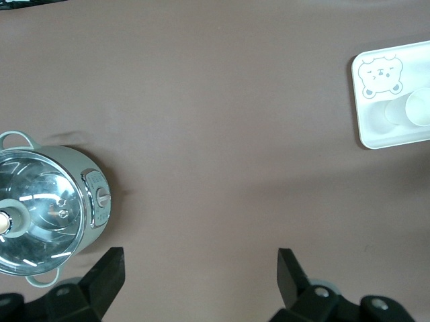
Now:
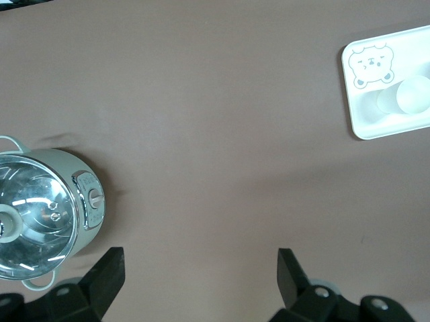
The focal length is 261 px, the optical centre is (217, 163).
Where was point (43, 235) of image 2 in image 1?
[48, 232]
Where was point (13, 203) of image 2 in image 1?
[20, 198]
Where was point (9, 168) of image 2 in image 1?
[18, 163]
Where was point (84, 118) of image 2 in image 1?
[94, 117]
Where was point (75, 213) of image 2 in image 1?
[83, 211]
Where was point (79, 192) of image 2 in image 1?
[87, 190]
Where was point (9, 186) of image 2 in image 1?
[18, 181]
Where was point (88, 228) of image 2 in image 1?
[94, 226]
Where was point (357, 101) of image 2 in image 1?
[365, 111]
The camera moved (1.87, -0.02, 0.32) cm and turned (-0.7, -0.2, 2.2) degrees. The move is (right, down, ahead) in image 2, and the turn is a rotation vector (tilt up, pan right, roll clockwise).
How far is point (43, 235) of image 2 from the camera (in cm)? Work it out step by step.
Match in image 1: (48, 232)
Lens distortion: small
Corrected for the turn = (48, 232) rotated by (0.7, 0.2, -2.2) degrees = (53, 235)
Disparity in x = 53 − 43 = 10 px
Pixels from centre = 53 − 217 = -164 px
Depth = (focal length × move right − pixels from centre × move ahead) / disparity = (261 × 1.87 − (-164) × 0.32) / 10 = (488.07 − (-52.48)) / 10 = 540.55 / 10 = 54.1 cm
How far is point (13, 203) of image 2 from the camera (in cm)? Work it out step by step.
Match in image 1: (20, 198)
Lens distortion: small
Corrected for the turn = (20, 198) rotated by (0.7, 0.2, -2.2) degrees = (23, 202)
Disparity in x = 23 − 13 = 10 px
Pixels from centre = 23 − 217 = -194 px
Depth = (focal length × move right − pixels from centre × move ahead) / disparity = (261 × 1.87 − (-194) × 0.32) / 10 = (488.07 − (-62.08)) / 10 = 550.15 / 10 = 55.0 cm
